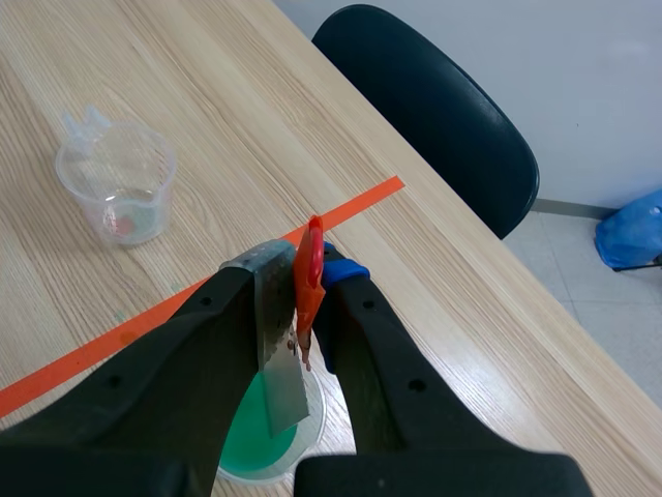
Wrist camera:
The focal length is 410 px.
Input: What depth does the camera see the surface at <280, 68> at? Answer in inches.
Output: 23.2 in
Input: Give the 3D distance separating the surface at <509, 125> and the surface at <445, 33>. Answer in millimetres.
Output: 511 mm
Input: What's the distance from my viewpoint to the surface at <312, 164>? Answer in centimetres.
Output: 52.2 cm
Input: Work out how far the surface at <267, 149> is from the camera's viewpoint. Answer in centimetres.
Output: 51.1 cm
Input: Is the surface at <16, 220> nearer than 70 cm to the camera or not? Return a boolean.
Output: true
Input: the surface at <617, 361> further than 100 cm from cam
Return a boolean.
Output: true
